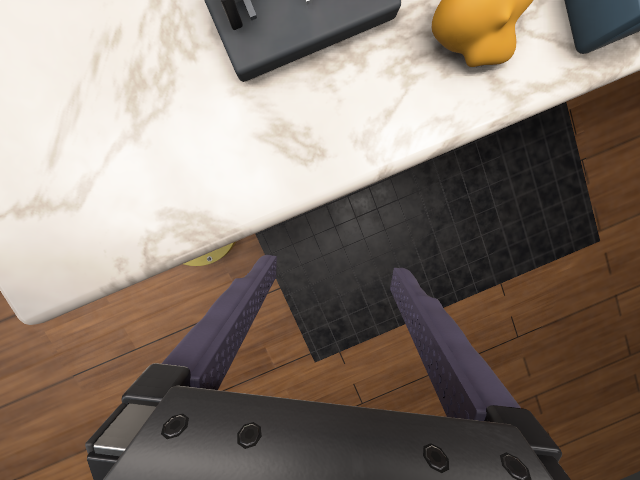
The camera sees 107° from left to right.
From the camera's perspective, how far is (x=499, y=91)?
0.884 ft

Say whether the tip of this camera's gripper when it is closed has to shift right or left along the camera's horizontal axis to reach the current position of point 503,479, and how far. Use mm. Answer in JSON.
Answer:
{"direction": "right", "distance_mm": 24}

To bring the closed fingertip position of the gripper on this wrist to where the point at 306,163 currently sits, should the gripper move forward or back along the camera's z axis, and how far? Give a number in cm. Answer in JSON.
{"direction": "forward", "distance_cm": 10.1}

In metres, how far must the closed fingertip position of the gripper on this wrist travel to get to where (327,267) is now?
1.108

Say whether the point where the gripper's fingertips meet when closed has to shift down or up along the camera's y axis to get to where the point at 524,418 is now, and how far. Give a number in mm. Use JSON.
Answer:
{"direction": "down", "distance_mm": 26}

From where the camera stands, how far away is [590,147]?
1284 mm

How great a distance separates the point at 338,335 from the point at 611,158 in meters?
1.786

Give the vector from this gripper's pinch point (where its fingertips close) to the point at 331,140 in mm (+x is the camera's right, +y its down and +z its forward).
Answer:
(3, -134, 99)

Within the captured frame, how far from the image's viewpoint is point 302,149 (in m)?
0.265

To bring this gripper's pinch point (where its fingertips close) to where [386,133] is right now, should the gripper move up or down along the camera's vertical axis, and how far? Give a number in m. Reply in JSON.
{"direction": "up", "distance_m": 0.143}

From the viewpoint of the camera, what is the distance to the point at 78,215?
10.26 inches

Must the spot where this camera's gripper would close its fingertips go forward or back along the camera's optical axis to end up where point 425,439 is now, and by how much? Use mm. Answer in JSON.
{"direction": "back", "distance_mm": 117}

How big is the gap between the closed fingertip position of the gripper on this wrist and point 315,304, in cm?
117.0

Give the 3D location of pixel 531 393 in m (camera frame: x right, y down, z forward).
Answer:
(1.302, 0.945, 1.459)

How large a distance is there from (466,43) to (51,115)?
0.429 meters

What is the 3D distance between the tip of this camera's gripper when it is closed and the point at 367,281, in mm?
1168

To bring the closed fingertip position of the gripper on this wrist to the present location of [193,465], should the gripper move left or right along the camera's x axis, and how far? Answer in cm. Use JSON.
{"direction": "left", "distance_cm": 3.2}

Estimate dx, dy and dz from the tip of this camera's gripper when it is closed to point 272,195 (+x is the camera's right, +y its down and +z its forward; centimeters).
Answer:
(-6.4, -7.3, 10.3)

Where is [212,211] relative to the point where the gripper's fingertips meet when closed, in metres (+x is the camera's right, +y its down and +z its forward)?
(-0.131, -0.055, 0.102)

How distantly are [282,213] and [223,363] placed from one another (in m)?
0.203
